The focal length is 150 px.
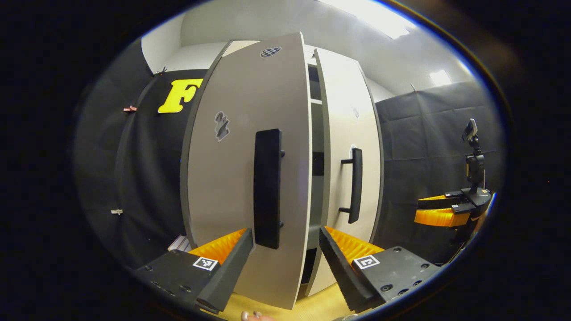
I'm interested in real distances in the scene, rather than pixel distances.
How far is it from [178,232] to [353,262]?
3.180 ft

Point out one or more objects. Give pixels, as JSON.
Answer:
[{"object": "sticker", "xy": [221, 126]}]

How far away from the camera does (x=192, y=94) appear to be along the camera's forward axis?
69.6 cm

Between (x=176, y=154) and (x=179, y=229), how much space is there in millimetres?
516

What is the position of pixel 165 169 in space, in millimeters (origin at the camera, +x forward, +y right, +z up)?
(611, -695, -44)

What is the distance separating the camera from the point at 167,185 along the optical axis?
0.608 m

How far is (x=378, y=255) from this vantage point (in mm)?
62

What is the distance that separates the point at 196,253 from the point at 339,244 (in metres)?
0.122

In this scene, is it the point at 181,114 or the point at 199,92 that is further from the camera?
the point at 181,114

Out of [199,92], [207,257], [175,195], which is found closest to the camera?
[207,257]

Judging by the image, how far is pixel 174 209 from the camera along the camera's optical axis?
0.610 meters

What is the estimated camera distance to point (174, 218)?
23.54 inches

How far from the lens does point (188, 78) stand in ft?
2.216

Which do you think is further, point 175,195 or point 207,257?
point 175,195

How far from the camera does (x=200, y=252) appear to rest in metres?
0.081

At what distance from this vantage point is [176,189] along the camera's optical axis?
2.087ft

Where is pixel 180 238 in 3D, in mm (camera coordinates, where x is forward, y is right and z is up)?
(395, -438, -361)

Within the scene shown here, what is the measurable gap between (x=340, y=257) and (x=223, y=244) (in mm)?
100
